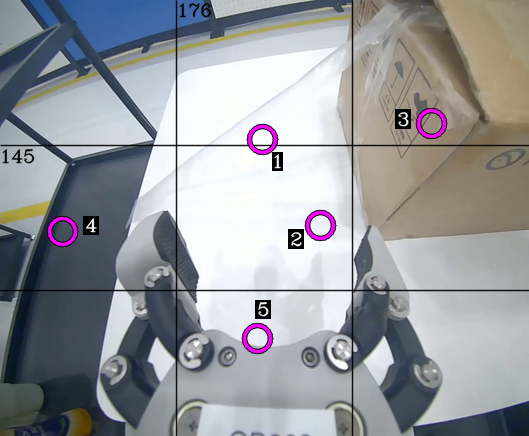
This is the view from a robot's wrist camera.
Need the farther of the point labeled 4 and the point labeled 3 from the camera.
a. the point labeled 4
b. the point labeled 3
a
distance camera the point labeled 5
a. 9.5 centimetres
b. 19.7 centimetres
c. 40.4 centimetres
b
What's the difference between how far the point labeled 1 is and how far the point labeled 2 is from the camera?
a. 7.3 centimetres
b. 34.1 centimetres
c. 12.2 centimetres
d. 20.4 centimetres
a
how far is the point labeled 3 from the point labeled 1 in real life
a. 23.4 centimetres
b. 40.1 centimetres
a
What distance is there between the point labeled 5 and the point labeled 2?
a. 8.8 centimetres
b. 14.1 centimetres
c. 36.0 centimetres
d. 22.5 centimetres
b
